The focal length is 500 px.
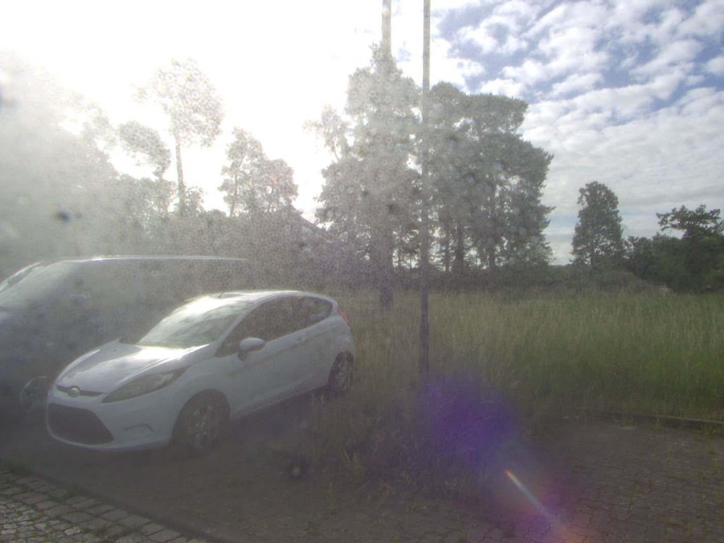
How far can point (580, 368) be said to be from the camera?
6.72 m

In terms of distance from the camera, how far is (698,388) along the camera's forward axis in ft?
19.5

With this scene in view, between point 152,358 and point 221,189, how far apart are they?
66.7 meters

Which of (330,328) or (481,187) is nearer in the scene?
(330,328)

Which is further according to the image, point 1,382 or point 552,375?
point 552,375

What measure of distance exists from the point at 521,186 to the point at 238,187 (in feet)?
121

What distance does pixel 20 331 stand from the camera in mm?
5657

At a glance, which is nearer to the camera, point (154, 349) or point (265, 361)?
point (154, 349)

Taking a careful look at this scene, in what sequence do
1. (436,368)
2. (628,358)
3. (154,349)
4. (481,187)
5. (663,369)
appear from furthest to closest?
(481,187), (628,358), (663,369), (436,368), (154,349)

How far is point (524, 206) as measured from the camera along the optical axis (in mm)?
46305

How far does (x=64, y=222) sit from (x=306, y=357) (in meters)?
38.5

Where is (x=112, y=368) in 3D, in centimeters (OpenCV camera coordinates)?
(-228, 85, 461)

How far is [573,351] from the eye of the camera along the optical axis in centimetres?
775

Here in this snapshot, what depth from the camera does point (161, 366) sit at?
4548 mm

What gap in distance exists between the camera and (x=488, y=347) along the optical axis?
17.0 ft

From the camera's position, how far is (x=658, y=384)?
6.15 m

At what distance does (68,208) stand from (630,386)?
41647mm

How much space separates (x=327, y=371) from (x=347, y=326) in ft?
2.63

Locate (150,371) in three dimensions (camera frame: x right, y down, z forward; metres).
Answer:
(-1.88, 0.86, 4.49)

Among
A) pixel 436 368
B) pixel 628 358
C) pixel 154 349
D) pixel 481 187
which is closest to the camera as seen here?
pixel 154 349

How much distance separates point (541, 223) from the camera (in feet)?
151

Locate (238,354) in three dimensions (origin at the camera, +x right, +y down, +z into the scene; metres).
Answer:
(-1.27, 0.83, 5.16)

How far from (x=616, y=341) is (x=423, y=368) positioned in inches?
143
